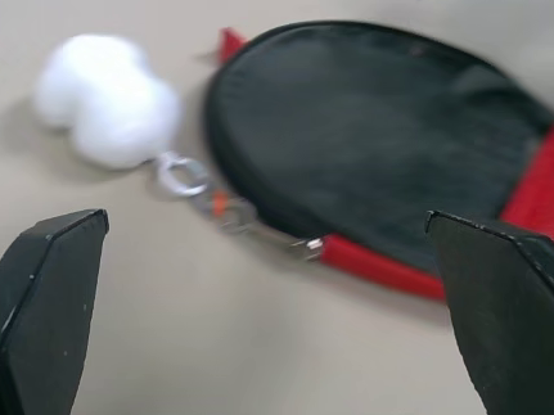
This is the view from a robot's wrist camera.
distance from the surface at [265, 216] to the surface at [433, 156] is roughly 95 millimeters
The surface at [62, 221] and the surface at [369, 109] sit about 211 millimeters from each other.
The vector from the surface at [445, 76] to the surface at [157, 203] has a length of 190 millimeters.
As far as I can tell, the surface at [369, 109] is 270 millimeters from the camera.
The camera is separated from the surface at [445, 76] by 303 millimeters.
For the surface at [62, 221] versus the surface at [157, 203], closer to the camera is the surface at [62, 221].
The surface at [357, 37] appears at a camera distance of 313 millimeters.
